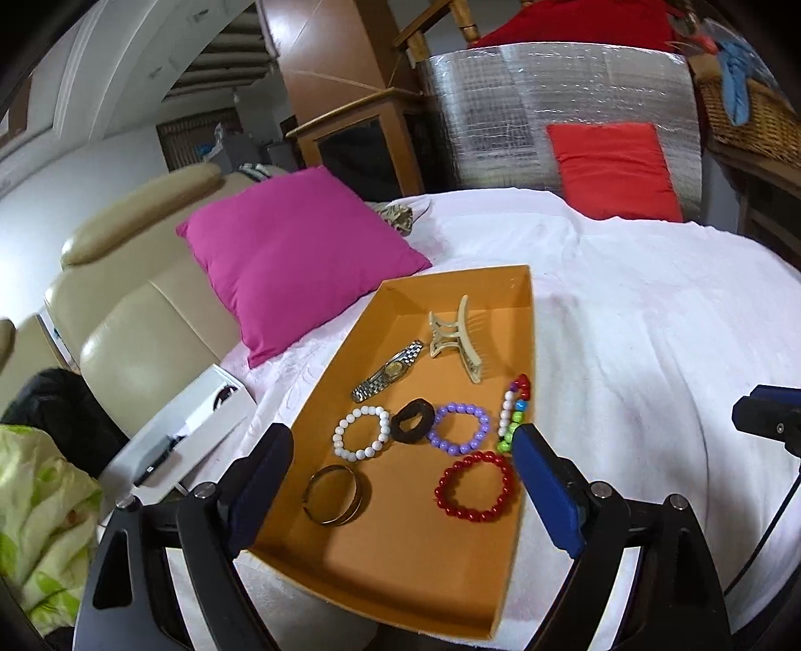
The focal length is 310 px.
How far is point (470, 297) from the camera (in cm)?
39.5
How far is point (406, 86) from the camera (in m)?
0.80
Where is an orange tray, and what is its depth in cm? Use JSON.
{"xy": [401, 566], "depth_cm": 18.8}
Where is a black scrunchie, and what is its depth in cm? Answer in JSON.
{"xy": [412, 421], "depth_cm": 29.3}
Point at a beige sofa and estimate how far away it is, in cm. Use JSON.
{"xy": [135, 331], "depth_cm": 41.3}
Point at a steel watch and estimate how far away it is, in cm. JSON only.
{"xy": [388, 371], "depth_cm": 34.9}
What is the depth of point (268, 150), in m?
3.75
